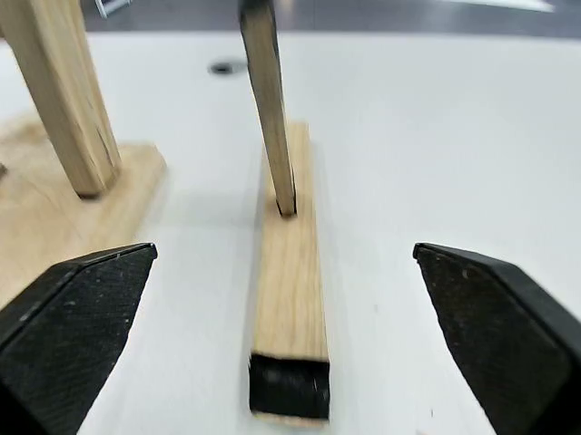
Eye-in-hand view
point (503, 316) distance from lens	2.6 inches
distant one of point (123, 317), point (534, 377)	point (123, 317)
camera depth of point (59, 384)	2.7 inches
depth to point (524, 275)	2.6 inches
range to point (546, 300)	2.5 inches
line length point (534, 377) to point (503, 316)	0.6 inches
